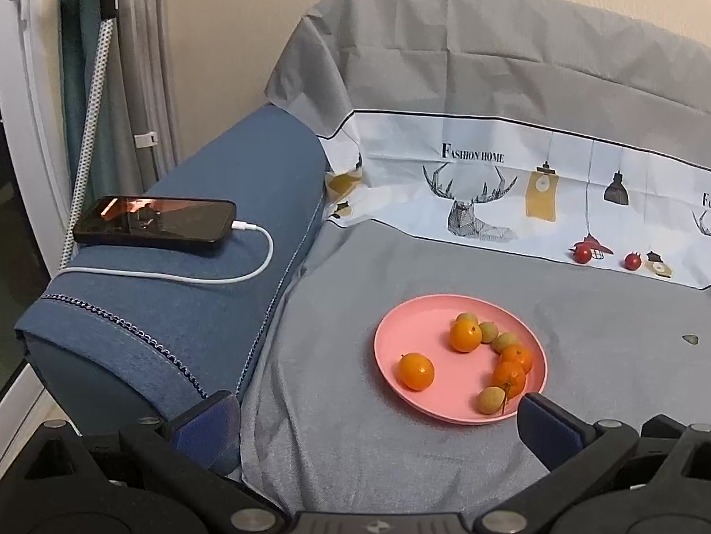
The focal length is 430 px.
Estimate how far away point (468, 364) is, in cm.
48.1
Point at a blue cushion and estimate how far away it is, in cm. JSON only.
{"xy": [177, 342], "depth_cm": 30.0}
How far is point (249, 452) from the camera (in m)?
0.35
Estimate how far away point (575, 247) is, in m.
0.71
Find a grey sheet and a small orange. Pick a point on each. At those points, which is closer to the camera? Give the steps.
Grey sheet: at (330, 438), depth ~ 39.4 cm
Small orange: at (416, 370), depth ~ 43.5 cm
Comparison: 39.4 < 43.5
Answer: grey sheet
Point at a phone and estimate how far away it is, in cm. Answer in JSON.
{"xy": [196, 225], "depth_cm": 37.0}
